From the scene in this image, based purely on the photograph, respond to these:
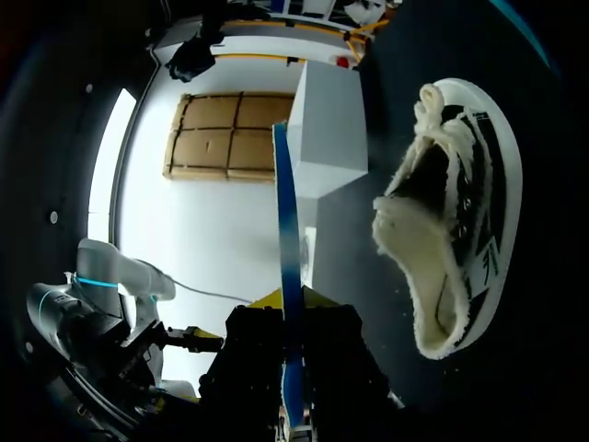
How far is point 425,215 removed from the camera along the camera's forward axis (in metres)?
0.085

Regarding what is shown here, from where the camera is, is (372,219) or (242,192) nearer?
(372,219)

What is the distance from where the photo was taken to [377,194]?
32.6cm

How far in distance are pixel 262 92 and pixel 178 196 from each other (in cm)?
117.2

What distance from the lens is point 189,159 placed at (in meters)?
1.377

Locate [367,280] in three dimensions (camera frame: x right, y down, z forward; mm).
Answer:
(138, 117, 334)

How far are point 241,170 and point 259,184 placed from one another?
0.198 metres

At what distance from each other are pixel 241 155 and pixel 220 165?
7.23 inches

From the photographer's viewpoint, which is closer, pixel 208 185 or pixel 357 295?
pixel 357 295

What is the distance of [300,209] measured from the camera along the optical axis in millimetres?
1584

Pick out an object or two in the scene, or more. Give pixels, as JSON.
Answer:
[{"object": "shoe", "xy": [456, 212]}]

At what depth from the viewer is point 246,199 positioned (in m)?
1.531

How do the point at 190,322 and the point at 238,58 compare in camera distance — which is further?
the point at 238,58

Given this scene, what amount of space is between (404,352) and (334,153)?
35.9 centimetres

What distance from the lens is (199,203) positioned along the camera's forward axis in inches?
58.52

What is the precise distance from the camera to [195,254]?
1.468m

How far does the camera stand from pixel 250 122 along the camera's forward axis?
141.6 centimetres

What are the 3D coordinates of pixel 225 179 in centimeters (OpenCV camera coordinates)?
(-55.2, -30.9, 146.2)
